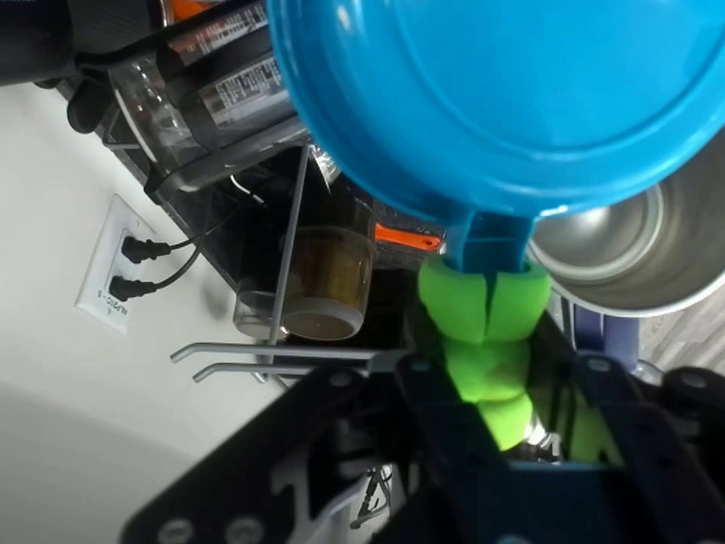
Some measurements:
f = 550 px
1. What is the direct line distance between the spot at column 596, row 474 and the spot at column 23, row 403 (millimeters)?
487
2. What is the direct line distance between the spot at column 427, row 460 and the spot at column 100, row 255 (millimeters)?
530
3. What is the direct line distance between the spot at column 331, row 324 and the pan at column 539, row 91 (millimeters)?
542
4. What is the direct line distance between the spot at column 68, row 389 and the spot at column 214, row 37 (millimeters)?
354
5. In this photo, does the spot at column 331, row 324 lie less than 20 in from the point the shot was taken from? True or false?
false
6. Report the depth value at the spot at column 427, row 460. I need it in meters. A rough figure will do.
0.09
